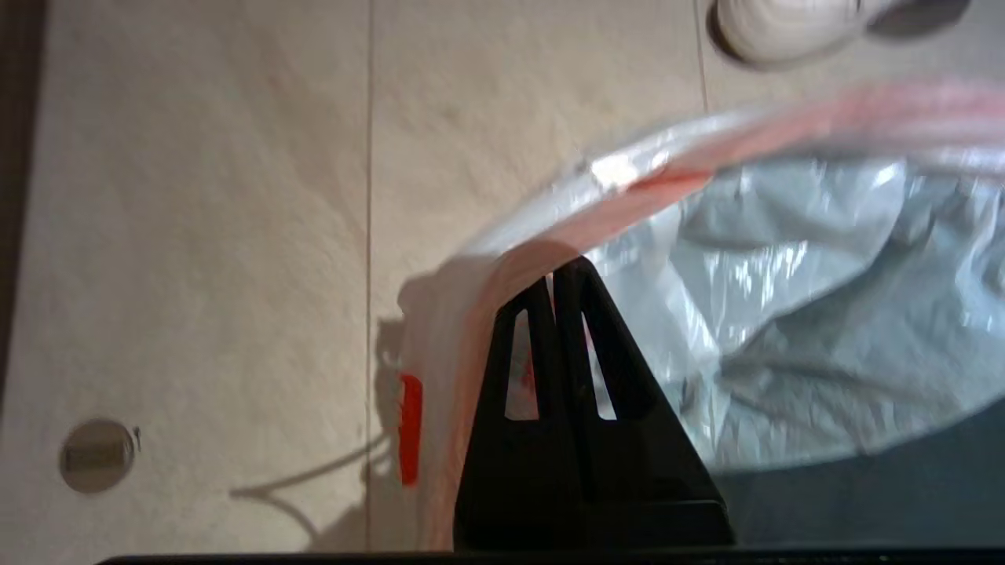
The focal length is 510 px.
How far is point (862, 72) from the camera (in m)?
0.485
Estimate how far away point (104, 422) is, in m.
0.455
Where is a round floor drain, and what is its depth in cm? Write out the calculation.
Location: (96, 456)
Edge pixels: (95, 492), (99, 418)
Size in the image = sqrt((99 - 95)^2 + (492 - 418)^2) = 74 px
Actual size ≈ 6.4 cm
Distance from the camera = focal length * actual size / size in the image = 510 * 6.4 / 74 = 44.1 cm
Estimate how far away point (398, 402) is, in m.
0.458
